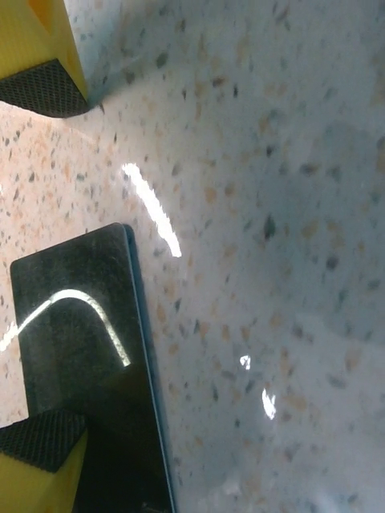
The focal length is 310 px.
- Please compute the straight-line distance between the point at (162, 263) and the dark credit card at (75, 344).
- 0.040 m.
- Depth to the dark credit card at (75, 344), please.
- 0.092 m.
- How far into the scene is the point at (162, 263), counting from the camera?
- 0.077 m.
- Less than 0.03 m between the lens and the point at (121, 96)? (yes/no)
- No.
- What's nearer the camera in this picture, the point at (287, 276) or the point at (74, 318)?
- The point at (287, 276).
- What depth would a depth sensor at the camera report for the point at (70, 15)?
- 0.095 m.
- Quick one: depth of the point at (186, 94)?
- 0.073 m.
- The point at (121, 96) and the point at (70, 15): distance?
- 0.037 m.
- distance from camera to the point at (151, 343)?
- 0.079 m.
